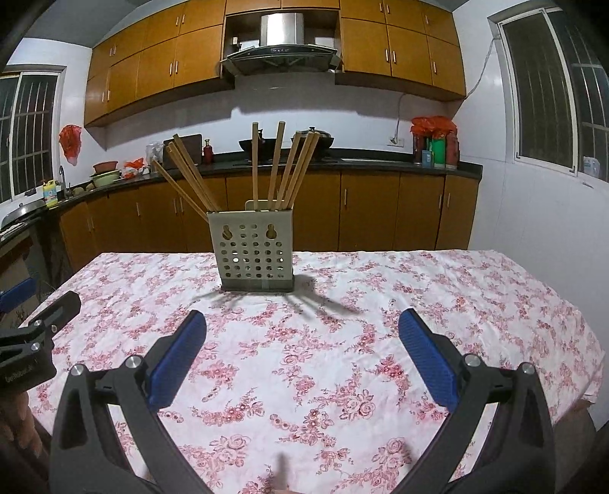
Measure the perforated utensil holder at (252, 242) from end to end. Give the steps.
Physical size ≈ 15.7 cm
Edge pixels: (249, 200), (251, 291)
Apparent size = √((251 − 249)² + (291 − 200)²) = 91 px
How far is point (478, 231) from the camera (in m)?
1.51
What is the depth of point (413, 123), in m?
1.77
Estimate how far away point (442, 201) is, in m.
1.51
